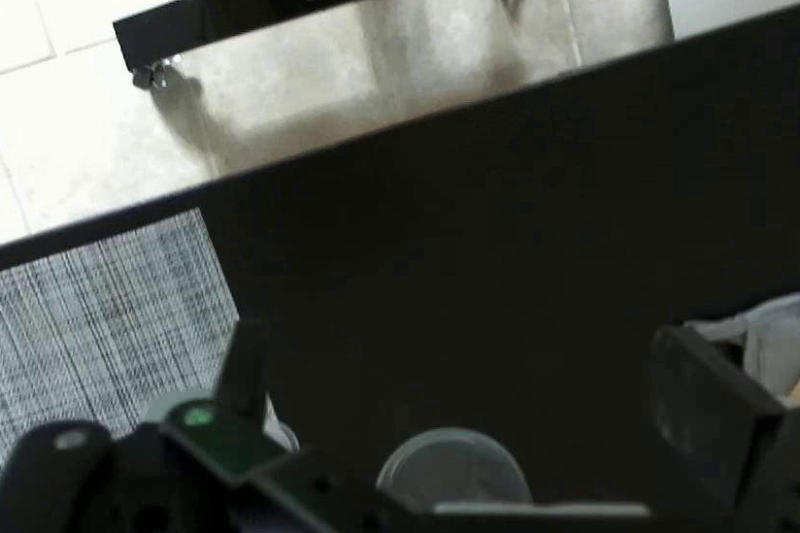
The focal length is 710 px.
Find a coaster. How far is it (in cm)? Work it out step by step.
Location: (455, 466)
Endpoints: (379, 472), (517, 463)
Size in pixels = sqrt((517 - 379)**2 + (472 - 463)**2) = 138 px
Physical size ~ 8.2 cm
Distance = focal length * physical size / size in pixels = 710 * 8.2 / 138 = 42.2 cm
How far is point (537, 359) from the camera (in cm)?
44.0
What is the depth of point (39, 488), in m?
0.096
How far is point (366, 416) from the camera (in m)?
0.442
